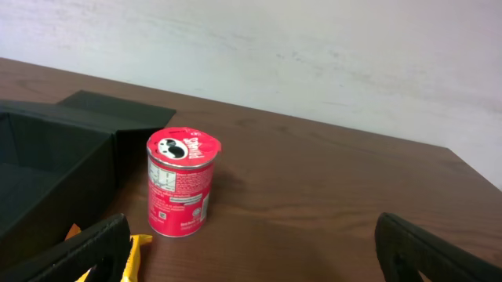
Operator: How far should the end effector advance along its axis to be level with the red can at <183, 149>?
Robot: 15.4 cm
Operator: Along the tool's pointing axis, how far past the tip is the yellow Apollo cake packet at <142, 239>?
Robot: 11.0 cm
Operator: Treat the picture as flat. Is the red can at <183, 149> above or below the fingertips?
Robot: above
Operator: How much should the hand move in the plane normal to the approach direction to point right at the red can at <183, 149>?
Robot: left by 6.5 cm, down by 4.2 cm
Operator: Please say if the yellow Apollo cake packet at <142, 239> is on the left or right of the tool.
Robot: left
